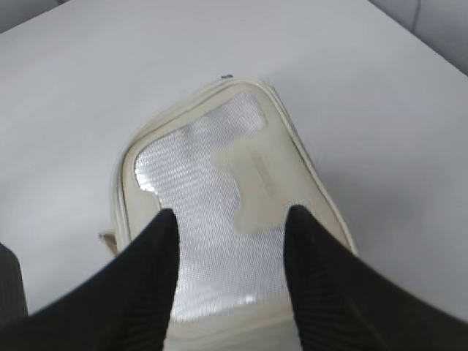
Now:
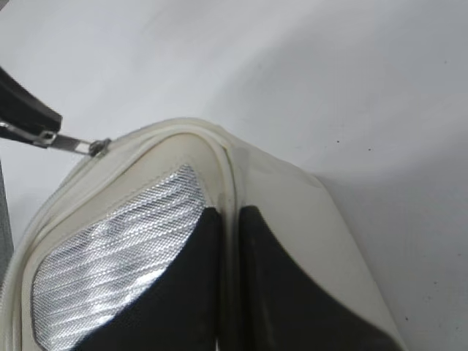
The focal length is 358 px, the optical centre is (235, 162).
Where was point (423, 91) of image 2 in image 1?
[323, 110]
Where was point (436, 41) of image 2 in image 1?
[328, 90]
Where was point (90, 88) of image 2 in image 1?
[94, 99]
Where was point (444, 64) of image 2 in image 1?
[331, 100]
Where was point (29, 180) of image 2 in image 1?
[23, 161]
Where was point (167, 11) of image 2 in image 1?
[165, 59]
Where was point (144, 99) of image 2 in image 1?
[145, 108]
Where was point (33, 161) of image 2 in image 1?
[28, 148]
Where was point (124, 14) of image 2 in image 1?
[128, 57]
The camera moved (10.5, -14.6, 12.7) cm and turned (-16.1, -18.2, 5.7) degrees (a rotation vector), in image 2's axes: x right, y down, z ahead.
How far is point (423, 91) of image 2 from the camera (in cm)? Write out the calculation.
Match in image 1: (323, 110)
Lens distortion: small
With the camera's turn undone = (323, 110) rotated by (16.1, 18.2, -5.7) degrees = (463, -36)
Shift in y = -36 - 91 = -127 px
Pixels from centre = -36 - 162 = -198 px
Depth = (focal length * move down - pixels from centre * move ahead) / shift = (358 * (-14.6) - (-198) * 12.7) / (-127) = (-5226.8 - (-2514.6)) / (-127) = -2712.2 / (-127) = 21.4 cm
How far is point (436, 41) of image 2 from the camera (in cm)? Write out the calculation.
Match in image 1: (328, 90)
Lens distortion: small
With the camera's turn undone = (328, 90) rotated by (16.1, 18.2, -5.7) degrees = (471, -66)
Shift in y = -66 - 41 = -107 px
Pixels from centre = -66 - 162 = -228 px
Depth = (focal length * move down - pixels from centre * move ahead) / shift = (358 * (-14.6) - (-228) * 12.7) / (-107) = (-5226.8 - (-2895.6)) / (-107) = -2331.2 / (-107) = 21.8 cm
